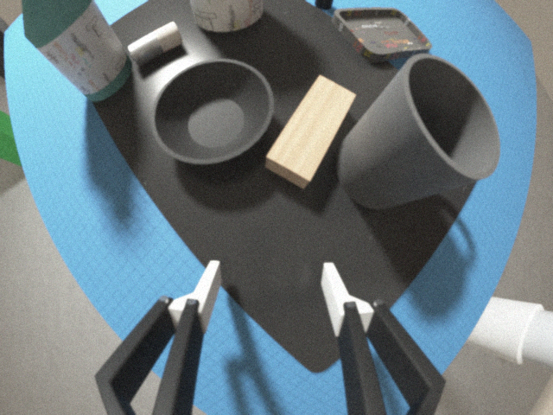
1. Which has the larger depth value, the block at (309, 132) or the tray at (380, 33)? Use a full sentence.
Of the pair the block at (309, 132) and the tray at (380, 33), the one farther out is the tray.
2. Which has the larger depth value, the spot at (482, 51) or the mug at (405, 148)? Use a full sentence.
Of the pair the spot at (482, 51) and the mug at (405, 148), the one farther out is the spot at (482, 51).
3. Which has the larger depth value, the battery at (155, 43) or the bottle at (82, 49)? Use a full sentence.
Of the pair the battery at (155, 43) and the bottle at (82, 49), the one farther out is the battery.
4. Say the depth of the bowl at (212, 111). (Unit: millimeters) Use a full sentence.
The bowl at (212, 111) appears at a camera distance of 173 millimeters.
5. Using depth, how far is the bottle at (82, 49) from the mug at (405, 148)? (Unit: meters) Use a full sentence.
The bottle at (82, 49) and the mug at (405, 148) sit about 0.231 meters from each other.
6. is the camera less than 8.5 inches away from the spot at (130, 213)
Yes.
